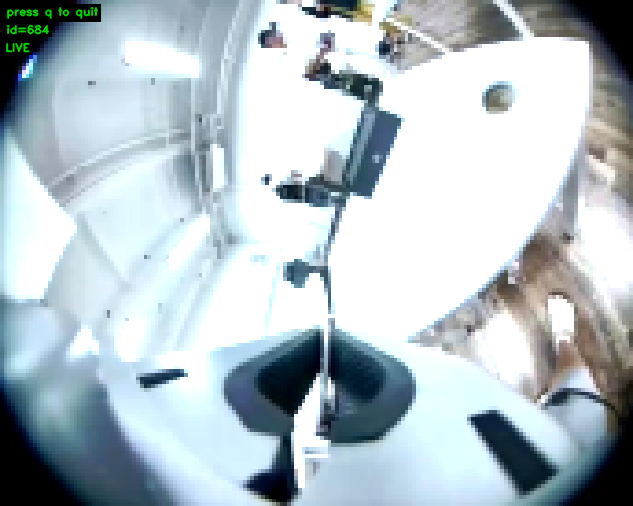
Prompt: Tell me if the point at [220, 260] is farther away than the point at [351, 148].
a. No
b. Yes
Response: b.

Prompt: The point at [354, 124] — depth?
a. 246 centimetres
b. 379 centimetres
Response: a.

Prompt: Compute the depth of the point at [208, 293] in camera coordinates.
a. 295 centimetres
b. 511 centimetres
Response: a.

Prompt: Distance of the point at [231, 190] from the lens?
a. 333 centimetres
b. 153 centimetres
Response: a.

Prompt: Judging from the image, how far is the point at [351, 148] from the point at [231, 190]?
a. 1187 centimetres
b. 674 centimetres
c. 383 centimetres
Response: c.

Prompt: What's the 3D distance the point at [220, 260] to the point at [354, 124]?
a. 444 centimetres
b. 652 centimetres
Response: a.

